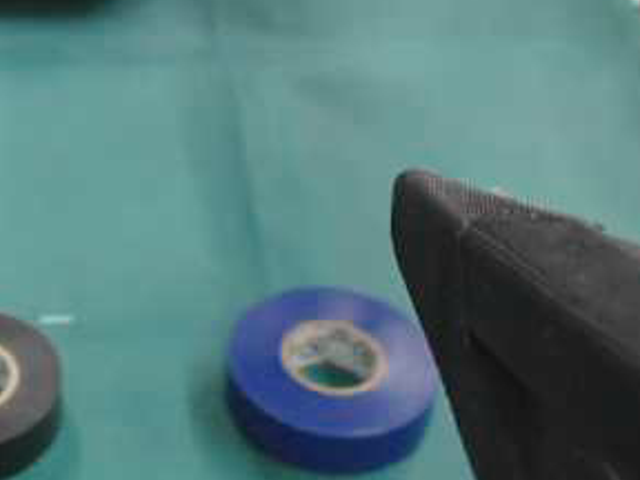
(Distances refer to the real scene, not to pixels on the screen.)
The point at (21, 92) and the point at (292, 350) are 0.216 m apart.
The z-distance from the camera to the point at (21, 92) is 0.663 m.
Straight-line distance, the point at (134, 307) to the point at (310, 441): 0.098 m.
